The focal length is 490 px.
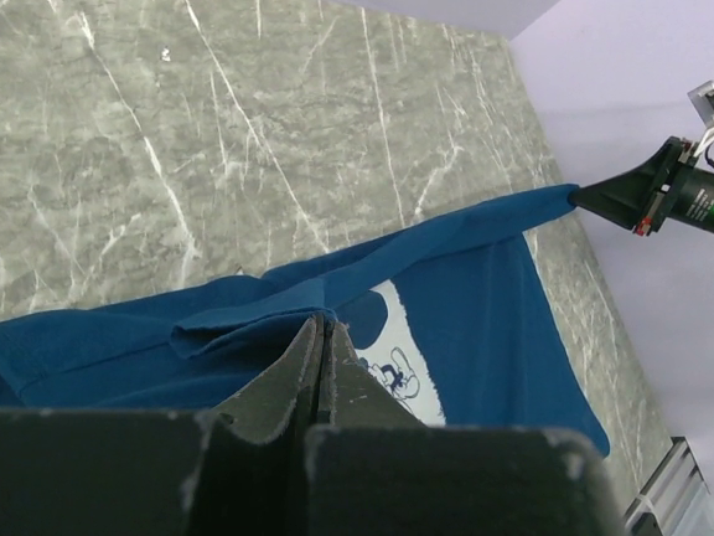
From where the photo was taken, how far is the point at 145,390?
30.0 cm

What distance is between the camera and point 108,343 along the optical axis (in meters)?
0.304

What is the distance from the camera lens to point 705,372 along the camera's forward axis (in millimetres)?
717

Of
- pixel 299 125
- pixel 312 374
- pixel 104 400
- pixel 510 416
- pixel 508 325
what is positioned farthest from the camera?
pixel 508 325

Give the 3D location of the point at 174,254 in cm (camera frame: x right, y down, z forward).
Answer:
(-13.7, -1.0, 36.1)

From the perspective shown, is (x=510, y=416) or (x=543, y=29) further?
(x=543, y=29)

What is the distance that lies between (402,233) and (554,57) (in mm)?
501

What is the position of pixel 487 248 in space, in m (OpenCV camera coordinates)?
(0.155, -0.023, 0.580)

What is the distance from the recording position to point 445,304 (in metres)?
0.516

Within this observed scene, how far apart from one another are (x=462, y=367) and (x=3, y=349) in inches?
15.57

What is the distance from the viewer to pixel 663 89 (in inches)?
27.09

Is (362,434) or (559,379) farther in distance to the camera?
(559,379)

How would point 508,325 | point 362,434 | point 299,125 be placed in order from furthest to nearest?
point 508,325
point 299,125
point 362,434

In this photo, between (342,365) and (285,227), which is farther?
(285,227)

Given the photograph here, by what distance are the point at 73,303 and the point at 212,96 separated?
8.53 inches

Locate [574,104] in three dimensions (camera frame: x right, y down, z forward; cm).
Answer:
(34.7, -26.0, 77.9)

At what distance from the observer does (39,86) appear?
0.338 metres

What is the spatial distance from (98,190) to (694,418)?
0.856 m

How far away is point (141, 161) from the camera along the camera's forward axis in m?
0.368

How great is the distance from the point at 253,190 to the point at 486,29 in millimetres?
553

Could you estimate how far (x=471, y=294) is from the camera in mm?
544

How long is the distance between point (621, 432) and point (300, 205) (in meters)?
0.546

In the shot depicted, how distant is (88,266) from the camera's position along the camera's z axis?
323 millimetres
